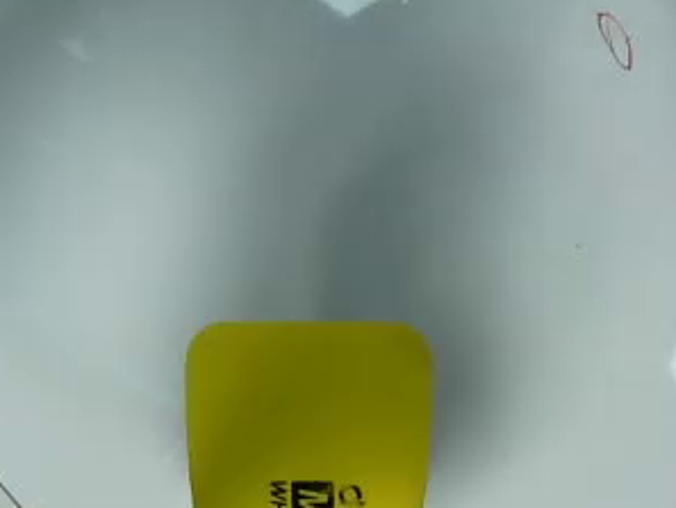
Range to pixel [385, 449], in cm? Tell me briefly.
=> Close to 8.2 cm.
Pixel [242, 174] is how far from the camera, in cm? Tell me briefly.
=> Maybe 16.4 cm.
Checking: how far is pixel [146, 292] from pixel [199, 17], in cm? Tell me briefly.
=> ~11.7 cm
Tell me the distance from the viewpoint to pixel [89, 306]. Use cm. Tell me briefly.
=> Close to 14.9 cm.
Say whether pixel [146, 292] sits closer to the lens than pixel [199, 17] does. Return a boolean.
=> true
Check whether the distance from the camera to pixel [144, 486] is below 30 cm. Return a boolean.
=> true
